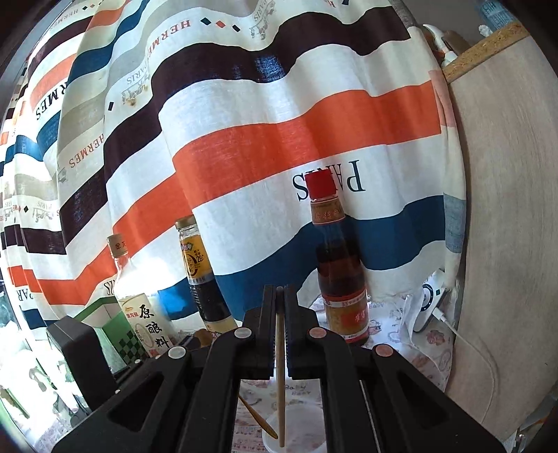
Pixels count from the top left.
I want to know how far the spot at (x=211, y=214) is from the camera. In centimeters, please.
Around 20.3 cm.
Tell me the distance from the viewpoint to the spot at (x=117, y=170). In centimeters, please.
Approximately 25.0 cm.
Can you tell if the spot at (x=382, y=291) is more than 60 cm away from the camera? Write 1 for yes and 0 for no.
0
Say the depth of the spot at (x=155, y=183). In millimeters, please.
Depth: 267 mm.
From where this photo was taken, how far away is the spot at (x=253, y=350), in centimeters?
7.2 cm, roughly.
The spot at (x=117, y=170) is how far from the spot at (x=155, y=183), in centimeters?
That's roughly 7.5 cm.
